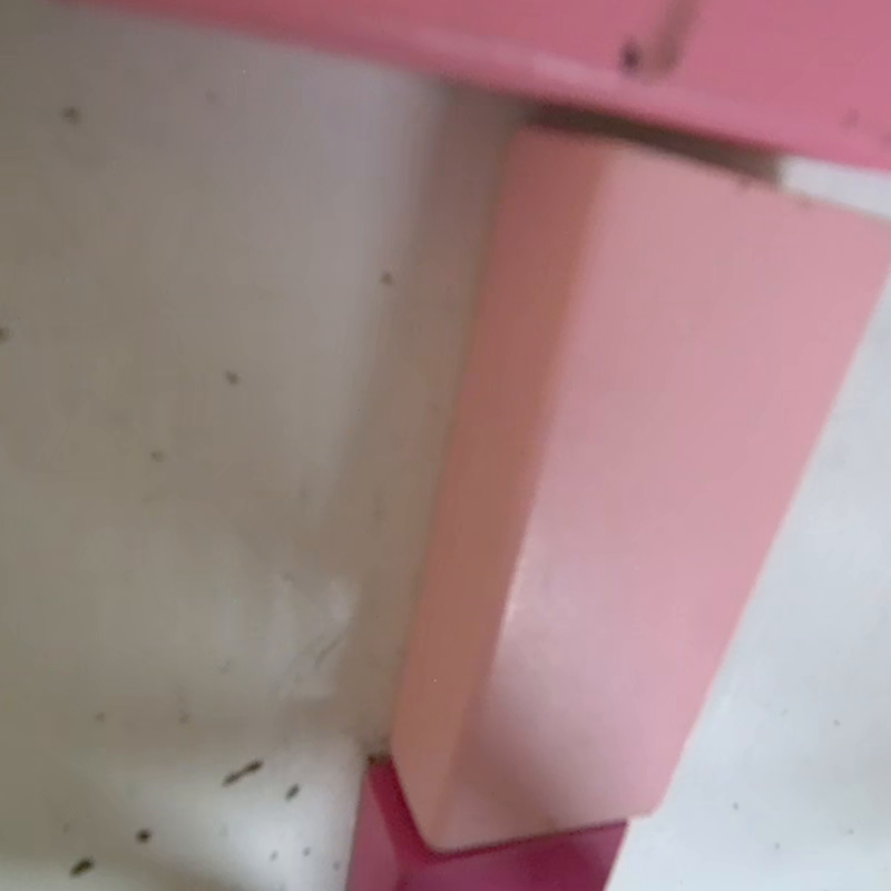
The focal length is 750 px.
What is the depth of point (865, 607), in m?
0.106
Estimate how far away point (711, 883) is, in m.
0.132
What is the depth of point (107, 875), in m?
0.080
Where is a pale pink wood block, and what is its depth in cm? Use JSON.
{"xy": [681, 293], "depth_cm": 5.4}
